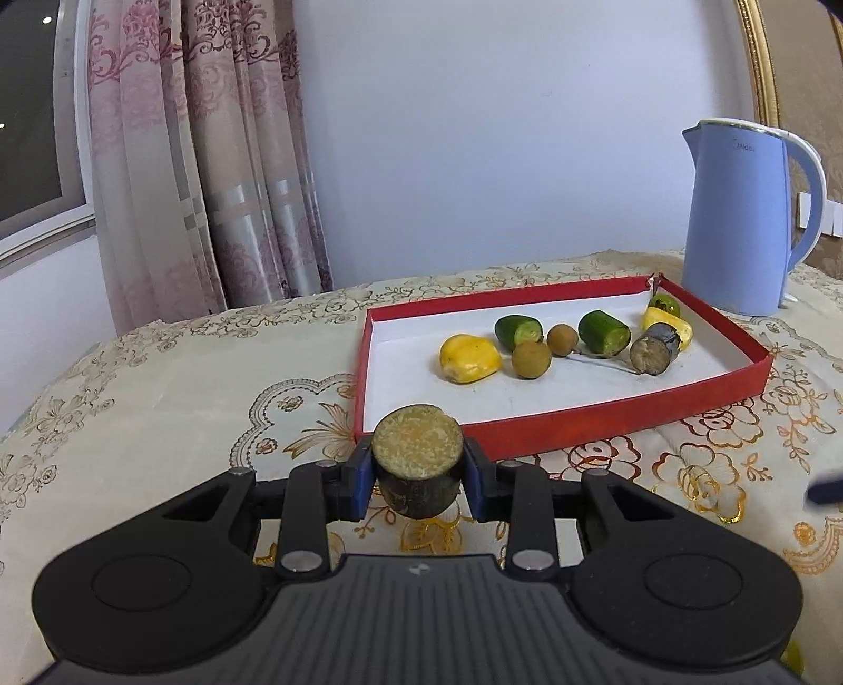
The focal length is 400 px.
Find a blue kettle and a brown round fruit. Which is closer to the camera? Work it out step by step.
Blue kettle: pixel (742, 257), depth ≈ 33.1 cm
Brown round fruit: pixel (531, 358), depth ≈ 28.1 cm
Depths: 28.1 < 33.1
Closer: brown round fruit
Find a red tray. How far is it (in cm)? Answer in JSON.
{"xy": [393, 377], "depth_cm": 31.8}
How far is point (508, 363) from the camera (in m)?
0.313
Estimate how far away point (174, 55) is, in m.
0.523
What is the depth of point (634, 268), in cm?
49.1
